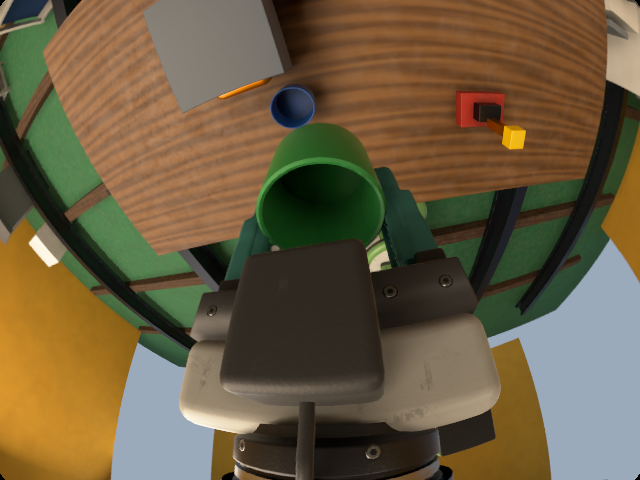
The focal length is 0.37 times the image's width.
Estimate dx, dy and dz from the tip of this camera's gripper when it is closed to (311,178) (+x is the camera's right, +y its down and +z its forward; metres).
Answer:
(-0.011, -0.011, -0.002)

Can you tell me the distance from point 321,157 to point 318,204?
78 millimetres

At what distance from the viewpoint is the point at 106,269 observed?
6.412ft

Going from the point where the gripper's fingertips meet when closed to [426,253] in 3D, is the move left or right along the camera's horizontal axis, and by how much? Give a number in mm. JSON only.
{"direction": "right", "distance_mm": 35}

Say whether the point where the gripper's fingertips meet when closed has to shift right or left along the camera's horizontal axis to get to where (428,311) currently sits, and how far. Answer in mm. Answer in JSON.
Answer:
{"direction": "right", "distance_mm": 25}

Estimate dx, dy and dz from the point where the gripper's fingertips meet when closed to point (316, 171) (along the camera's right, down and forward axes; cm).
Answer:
(-0.7, -1.4, -0.6)

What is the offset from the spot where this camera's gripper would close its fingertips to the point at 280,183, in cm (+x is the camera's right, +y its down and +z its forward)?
(-3.1, -0.8, -0.2)

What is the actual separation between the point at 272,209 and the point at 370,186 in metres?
0.057

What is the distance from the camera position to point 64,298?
6.714 feet

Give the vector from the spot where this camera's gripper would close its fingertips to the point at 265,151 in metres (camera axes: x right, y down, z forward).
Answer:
(-0.141, -0.191, 0.403)

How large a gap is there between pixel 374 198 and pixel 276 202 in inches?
2.23

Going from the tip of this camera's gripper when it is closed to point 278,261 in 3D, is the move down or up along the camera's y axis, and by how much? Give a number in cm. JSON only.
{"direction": "down", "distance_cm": 3.5}

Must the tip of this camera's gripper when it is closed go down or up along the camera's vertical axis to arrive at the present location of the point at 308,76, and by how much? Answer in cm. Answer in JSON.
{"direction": "up", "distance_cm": 32.4}

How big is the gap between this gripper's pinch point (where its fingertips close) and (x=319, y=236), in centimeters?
3.0

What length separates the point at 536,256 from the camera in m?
2.111

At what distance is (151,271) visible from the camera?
215.4 centimetres

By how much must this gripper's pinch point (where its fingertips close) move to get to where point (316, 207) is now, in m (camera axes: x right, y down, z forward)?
(-0.007, 0.007, 0.010)

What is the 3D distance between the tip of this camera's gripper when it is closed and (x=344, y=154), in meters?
0.060

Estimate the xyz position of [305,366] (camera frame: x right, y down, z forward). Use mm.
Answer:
(-2, 22, 37)

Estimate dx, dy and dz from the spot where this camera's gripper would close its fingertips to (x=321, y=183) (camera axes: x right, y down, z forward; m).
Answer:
(-0.004, -0.008, 0.001)
